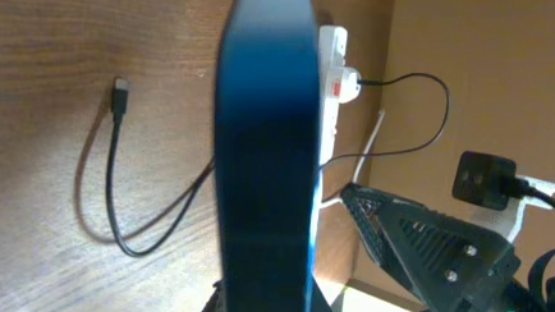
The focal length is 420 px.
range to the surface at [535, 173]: 80 cm
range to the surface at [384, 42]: 88 cm
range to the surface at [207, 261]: 45 cm
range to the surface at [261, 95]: 5 cm
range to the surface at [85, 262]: 31 cm
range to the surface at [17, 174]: 25 cm
